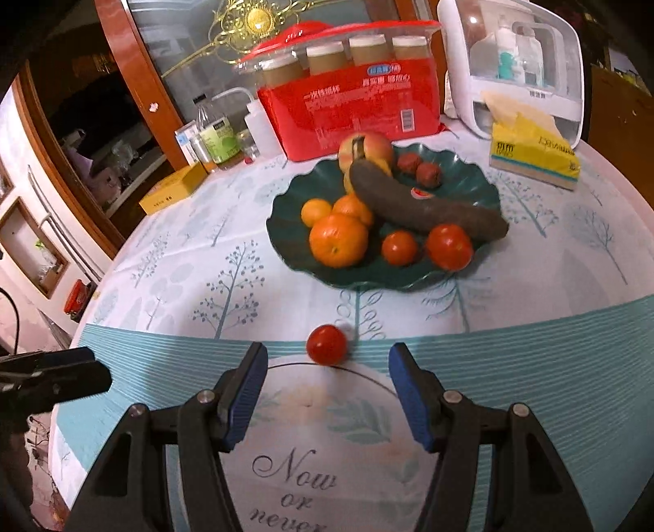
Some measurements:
Who's farther from the camera here, the spot at [299, 219] or the spot at [305, 481]?
Answer: spot at [299, 219]
farther from camera: the spot at [536, 208] than the spot at [434, 157]? Return a boolean.
Answer: False
How far into the scene is the spot at [357, 304], counting from the camera, in mm? Roughly is fine. Digits only.
Answer: 194
What's the depth to the spot at [166, 246], in mm? Roughly is fine. Digits only.
Answer: 361
What is the depth value of the spot at [234, 112], in mm? Roughly is fine. Digits only.
Answer: 446
Estimate the real-world distance between the spot at [536, 208] and the spot at [357, 304]. Give it in mm. Roughly is fine. Digits only.
Answer: 234
Give me the direct distance from the spot at [305, 481] to the spot at [234, 112]. Give it in mm. Roughly is fine. Digits only.
Answer: 639
